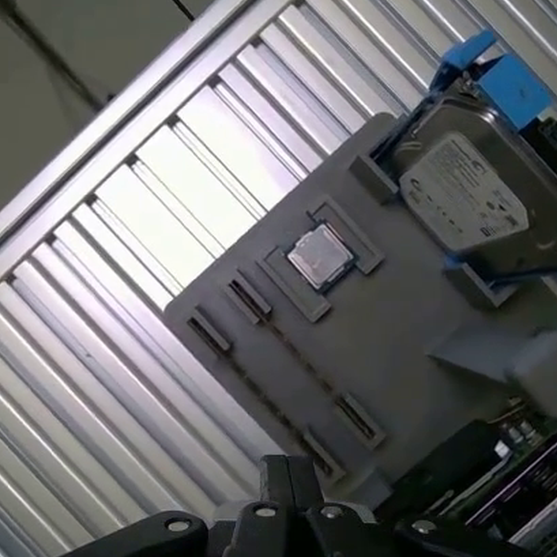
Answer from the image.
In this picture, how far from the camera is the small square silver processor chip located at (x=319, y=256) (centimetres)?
approx. 35.1 cm
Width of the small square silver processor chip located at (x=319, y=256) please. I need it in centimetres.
approx. 3.3 cm
